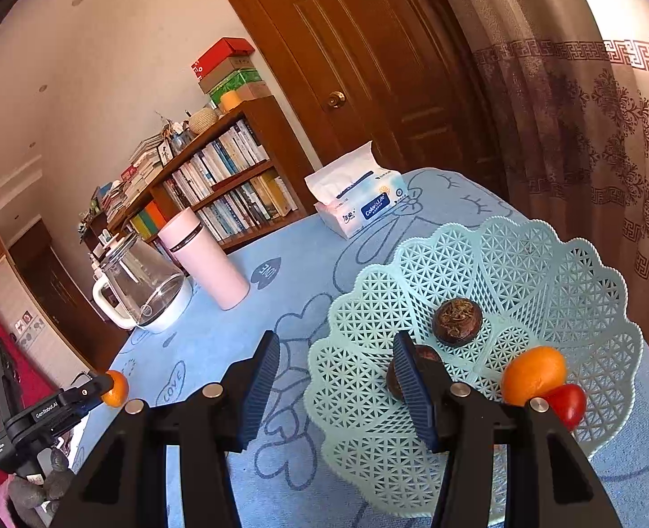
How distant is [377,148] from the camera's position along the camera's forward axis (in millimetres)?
1108

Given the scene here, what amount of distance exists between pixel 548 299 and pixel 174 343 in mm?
503

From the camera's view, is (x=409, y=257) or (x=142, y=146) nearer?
(x=409, y=257)

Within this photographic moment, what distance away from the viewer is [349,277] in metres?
0.32

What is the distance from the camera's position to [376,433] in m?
0.15

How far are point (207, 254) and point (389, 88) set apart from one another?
0.98 m

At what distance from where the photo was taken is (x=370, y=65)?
34.94 inches

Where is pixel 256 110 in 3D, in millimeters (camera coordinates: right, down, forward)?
(-273, -601, 947)

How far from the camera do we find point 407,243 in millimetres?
228

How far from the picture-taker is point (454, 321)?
0.597 feet

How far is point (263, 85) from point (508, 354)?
4.213 feet

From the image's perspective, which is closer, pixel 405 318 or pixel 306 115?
pixel 405 318

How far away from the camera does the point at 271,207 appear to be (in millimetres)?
1251

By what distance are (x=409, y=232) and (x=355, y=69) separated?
3.106ft

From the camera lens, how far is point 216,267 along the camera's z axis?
391mm

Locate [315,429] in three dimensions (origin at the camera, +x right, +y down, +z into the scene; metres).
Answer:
(-0.008, 0.131, 0.191)

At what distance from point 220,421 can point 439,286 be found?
0.21 meters

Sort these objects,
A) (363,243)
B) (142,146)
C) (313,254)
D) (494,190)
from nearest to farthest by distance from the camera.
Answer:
1. (363,243)
2. (313,254)
3. (494,190)
4. (142,146)

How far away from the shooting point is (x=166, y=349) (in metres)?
0.40

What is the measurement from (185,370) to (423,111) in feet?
3.76

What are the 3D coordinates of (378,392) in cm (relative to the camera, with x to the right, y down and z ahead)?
(3.9, 9.3, 18.3)

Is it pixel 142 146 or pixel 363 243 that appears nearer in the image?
pixel 363 243

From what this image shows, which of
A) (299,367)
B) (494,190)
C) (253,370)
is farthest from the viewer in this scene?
(494,190)
